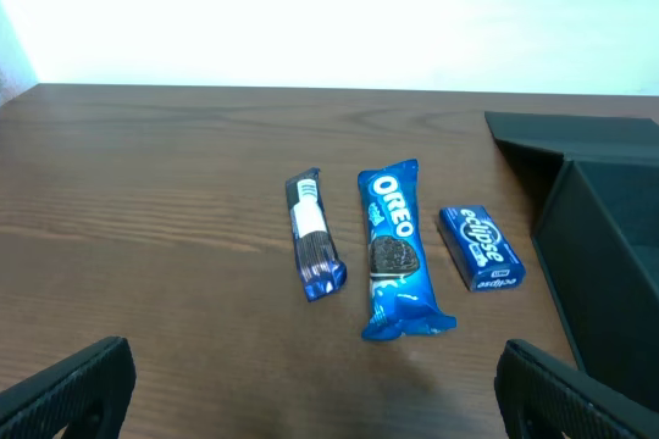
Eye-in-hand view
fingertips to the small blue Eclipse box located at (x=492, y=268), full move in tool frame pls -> right: 131 mm; down: 85 mm; forward: 170 mm
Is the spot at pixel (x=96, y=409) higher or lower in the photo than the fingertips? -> lower
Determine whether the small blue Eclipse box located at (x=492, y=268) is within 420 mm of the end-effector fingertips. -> yep
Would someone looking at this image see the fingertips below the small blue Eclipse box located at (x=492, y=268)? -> yep
